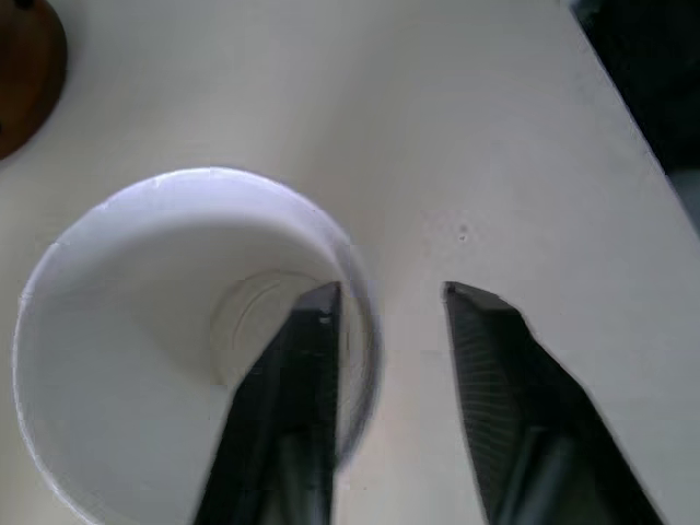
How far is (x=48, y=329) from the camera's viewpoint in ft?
0.28

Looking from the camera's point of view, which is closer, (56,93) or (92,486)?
(92,486)

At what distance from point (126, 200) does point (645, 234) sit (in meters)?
0.17

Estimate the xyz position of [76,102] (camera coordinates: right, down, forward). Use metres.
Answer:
(-0.120, -0.071, 0.188)

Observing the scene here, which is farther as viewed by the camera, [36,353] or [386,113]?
[386,113]

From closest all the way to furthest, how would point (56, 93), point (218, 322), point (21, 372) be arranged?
point (21, 372)
point (218, 322)
point (56, 93)

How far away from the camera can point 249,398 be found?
0.07 meters

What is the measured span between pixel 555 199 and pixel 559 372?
0.11 m

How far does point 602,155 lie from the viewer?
0.17 m

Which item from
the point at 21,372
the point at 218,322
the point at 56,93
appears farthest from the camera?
the point at 56,93

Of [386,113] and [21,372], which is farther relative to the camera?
[386,113]

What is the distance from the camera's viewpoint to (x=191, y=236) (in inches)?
4.13

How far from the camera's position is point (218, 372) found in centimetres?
15.1

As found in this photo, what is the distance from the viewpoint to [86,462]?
0.08 metres

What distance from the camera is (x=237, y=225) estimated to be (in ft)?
0.34

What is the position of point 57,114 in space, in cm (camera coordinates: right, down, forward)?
(-12.8, -6.6, 18.8)

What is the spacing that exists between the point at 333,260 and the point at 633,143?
0.15m

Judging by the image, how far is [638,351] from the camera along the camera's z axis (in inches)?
5.98

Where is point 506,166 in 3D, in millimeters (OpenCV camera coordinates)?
(62, -38, 170)

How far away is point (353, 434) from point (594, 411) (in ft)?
0.15

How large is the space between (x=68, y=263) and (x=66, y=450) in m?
0.04

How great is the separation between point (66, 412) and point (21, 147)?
0.16 m

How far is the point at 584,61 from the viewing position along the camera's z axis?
176 millimetres
